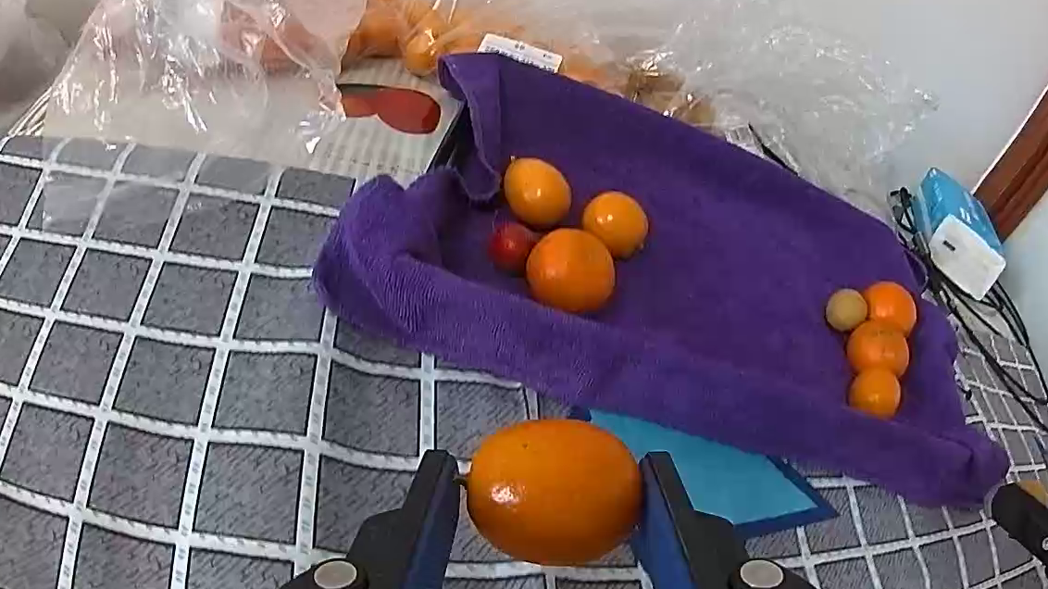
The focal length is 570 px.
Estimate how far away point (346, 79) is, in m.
0.343
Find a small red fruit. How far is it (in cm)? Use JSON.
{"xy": [511, 241], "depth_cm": 25.3}
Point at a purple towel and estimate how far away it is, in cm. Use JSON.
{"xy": [717, 253], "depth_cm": 33.3}
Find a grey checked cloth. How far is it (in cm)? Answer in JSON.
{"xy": [100, 399], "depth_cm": 16.2}
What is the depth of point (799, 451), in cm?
24.8
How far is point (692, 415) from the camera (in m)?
0.235
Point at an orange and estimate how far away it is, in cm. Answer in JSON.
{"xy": [553, 487], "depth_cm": 10.4}
